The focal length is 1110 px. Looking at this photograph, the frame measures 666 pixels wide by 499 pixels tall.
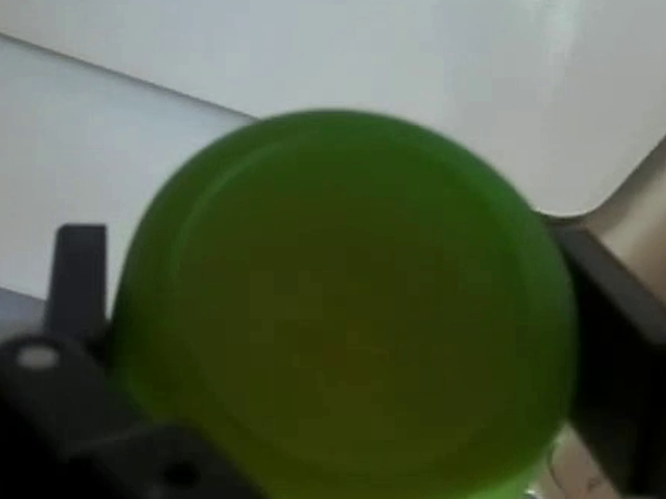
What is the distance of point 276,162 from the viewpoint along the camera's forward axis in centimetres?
15.5

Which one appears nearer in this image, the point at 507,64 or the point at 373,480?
the point at 373,480

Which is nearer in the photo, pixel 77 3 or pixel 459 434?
pixel 459 434

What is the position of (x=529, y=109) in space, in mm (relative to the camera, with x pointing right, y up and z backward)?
(50, 37, -304)

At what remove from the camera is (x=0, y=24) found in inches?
10.47

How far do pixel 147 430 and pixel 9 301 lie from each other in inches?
10.18

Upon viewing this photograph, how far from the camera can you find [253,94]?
290 mm

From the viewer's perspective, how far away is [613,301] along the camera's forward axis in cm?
14.8

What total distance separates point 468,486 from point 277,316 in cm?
3.1

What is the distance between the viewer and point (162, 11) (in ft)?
0.880

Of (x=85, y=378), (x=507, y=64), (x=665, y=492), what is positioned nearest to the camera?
(x=85, y=378)

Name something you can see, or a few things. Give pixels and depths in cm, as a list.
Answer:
- cup [347, 315]: 14.7 cm

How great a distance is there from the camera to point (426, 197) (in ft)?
0.510

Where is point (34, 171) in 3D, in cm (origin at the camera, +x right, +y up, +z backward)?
(-8.3, 2.1, -30.0)

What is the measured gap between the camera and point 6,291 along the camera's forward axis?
336 mm

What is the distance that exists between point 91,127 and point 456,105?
0.316 ft

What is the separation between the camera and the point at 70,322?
5.14 inches

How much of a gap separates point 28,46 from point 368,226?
0.500 feet
